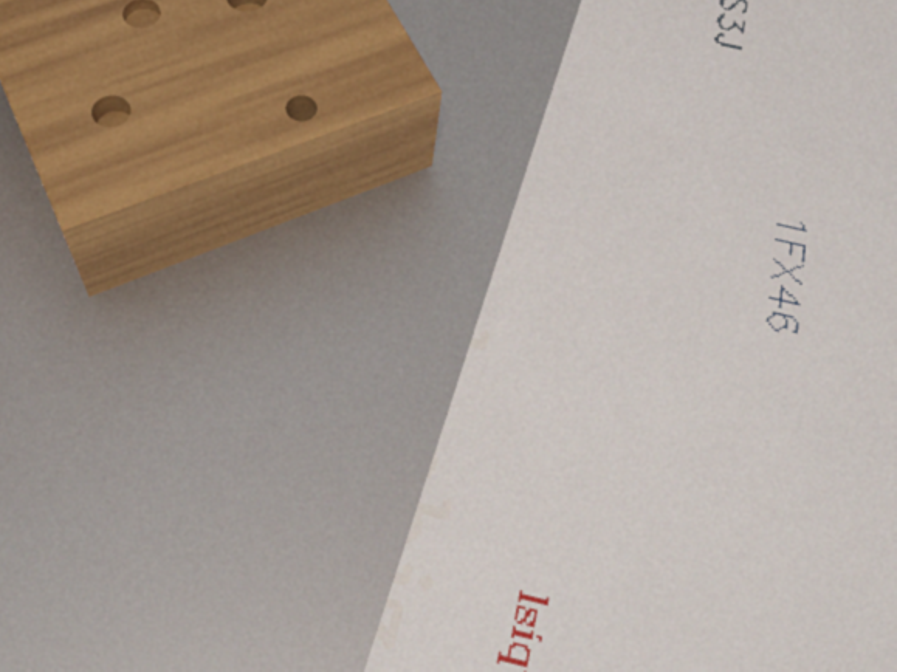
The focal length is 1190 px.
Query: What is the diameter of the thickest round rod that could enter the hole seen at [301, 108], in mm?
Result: 8 millimetres
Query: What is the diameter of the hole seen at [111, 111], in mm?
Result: 10 millimetres
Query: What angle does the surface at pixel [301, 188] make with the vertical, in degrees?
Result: 0 deg
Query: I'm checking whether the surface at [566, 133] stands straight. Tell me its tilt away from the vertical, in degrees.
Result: 90 deg
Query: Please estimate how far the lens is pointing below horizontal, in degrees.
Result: 64 deg
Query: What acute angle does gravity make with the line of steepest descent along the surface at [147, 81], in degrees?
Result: 90 deg
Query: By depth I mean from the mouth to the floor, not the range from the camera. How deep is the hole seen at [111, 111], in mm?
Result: 7 millimetres
